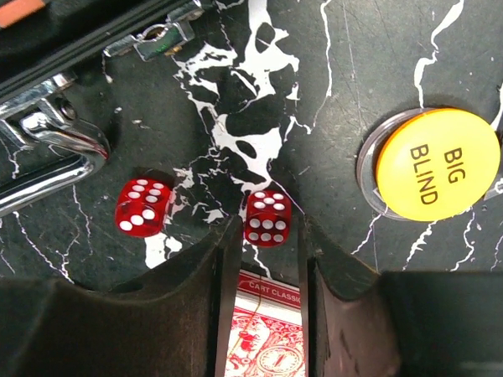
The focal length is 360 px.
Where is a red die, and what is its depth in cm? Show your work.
Location: (267, 226)
Edges: (266, 247), (270, 191)
Apparent size = √((270 - 266)² + (247 - 191)²) = 56 px
True size ≈ 2.4 cm
Distance from the camera = focal length × true size / apparent size = 360 × 2.4 / 56 = 15.4 cm
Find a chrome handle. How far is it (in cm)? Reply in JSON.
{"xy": [49, 126], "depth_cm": 10.7}
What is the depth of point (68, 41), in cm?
9.3
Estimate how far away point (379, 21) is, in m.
0.125
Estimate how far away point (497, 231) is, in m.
0.172
